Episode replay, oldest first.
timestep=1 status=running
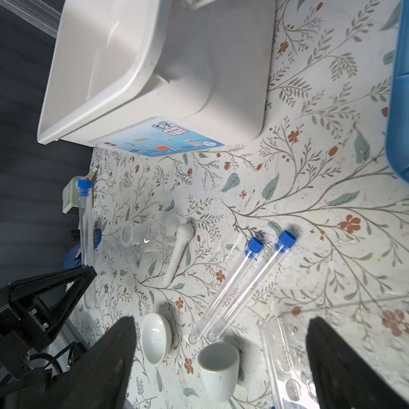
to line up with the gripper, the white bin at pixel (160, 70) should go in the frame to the right.
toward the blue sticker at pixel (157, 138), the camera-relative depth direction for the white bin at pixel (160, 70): farther
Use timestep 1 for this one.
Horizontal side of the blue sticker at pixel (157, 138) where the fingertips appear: right
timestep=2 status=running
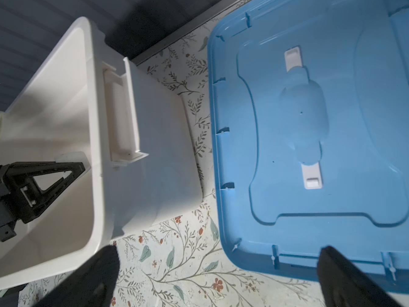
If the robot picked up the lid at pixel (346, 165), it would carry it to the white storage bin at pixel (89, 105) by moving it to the left in the frame.
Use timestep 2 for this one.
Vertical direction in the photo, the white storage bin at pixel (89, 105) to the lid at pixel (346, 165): down.
